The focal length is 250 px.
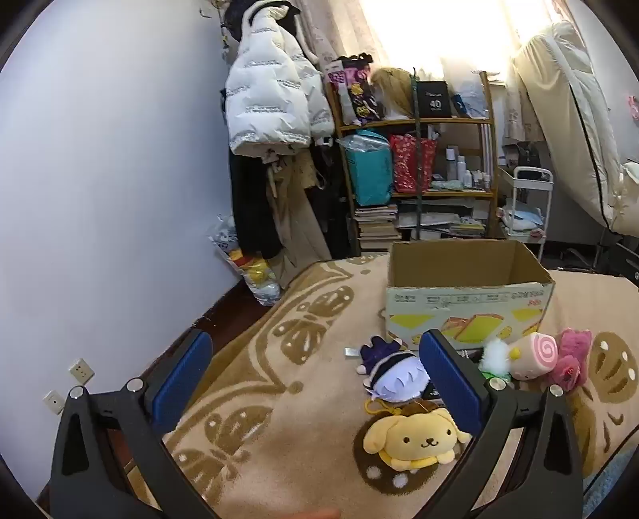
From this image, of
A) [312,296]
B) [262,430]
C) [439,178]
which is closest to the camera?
[262,430]

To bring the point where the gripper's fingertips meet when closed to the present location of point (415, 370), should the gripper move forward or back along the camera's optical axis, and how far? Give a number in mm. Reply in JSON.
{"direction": "forward", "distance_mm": 115}

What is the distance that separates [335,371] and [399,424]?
0.14m

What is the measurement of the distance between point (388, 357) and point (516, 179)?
33.36 inches

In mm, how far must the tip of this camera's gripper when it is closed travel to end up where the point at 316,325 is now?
311

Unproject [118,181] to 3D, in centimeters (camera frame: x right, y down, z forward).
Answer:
(-76.5, -30.6, 69.0)

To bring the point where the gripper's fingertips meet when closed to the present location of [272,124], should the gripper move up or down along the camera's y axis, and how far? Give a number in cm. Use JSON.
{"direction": "up", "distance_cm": 45.3}

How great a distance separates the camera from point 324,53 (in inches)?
35.86

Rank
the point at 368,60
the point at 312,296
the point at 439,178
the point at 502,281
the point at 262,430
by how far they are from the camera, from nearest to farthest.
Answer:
1. the point at 262,430
2. the point at 502,281
3. the point at 312,296
4. the point at 368,60
5. the point at 439,178

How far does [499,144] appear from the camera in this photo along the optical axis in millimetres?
892

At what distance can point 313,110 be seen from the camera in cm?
81.8

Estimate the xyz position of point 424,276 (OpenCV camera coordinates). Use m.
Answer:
(0.192, 0.029, 0.406)

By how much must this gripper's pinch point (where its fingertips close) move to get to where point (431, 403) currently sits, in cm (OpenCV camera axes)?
(13.2, 12.9, 9.5)

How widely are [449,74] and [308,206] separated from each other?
886mm

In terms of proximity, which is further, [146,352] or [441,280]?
[146,352]

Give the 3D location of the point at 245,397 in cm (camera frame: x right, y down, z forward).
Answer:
(-10.6, 20.4, 31.7)

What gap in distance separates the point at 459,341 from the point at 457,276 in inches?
5.47

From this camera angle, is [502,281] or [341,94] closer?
[502,281]

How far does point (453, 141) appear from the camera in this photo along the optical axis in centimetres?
100.0

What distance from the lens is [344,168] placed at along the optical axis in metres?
1.03

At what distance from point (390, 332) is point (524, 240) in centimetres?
87.1

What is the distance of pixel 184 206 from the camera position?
38.56 inches

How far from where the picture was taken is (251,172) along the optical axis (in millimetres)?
940

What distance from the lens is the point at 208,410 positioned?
0.30 meters

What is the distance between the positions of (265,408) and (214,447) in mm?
97

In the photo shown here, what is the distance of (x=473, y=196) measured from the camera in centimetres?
93.2

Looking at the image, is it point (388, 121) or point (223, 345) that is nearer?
point (388, 121)
